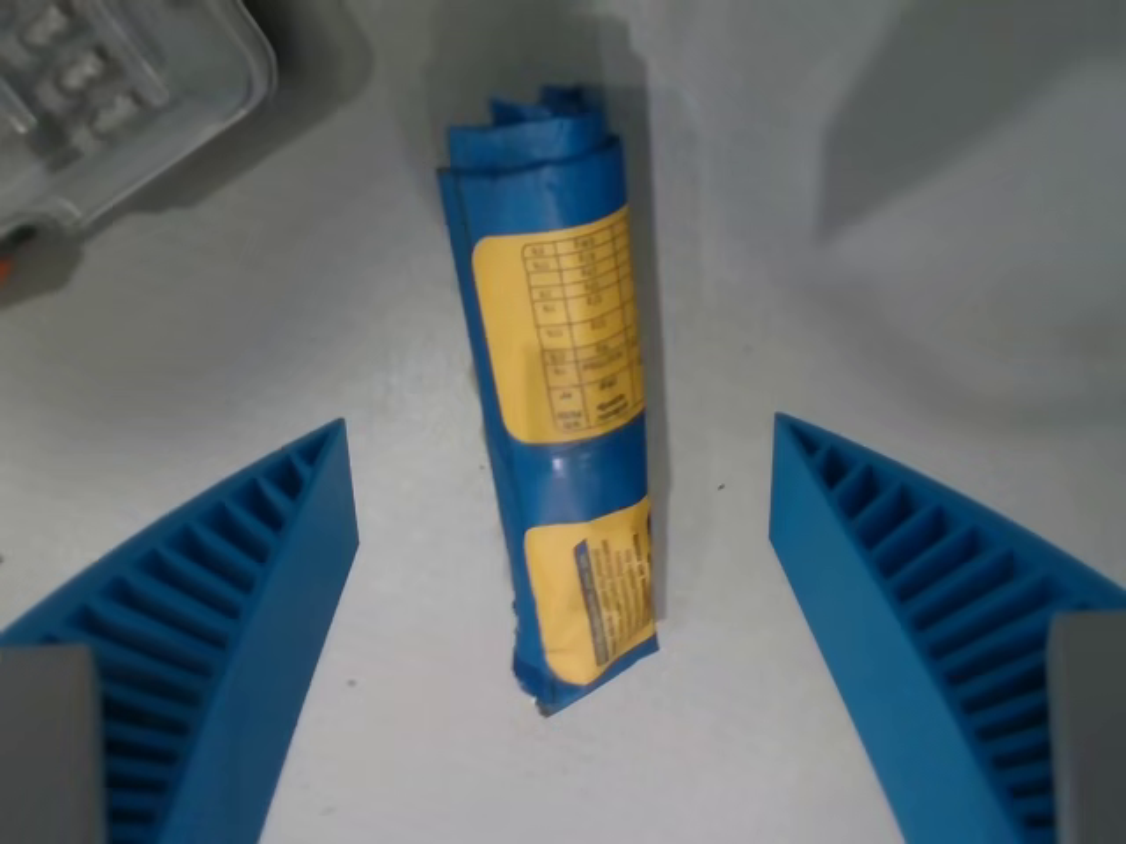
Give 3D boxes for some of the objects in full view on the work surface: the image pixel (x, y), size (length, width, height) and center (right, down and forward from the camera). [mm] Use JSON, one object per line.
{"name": "blue rolled plastic packet", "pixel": [535, 196], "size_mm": [146, 38, 29], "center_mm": [0, -1, 254]}

